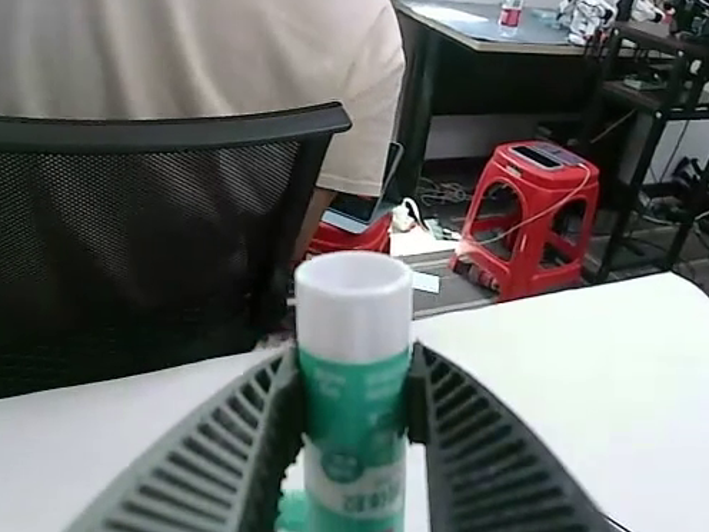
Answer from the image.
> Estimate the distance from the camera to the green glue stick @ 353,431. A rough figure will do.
12cm.
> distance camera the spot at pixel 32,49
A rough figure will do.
51cm.
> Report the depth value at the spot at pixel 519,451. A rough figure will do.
10cm.
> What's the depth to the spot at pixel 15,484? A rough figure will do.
42cm.
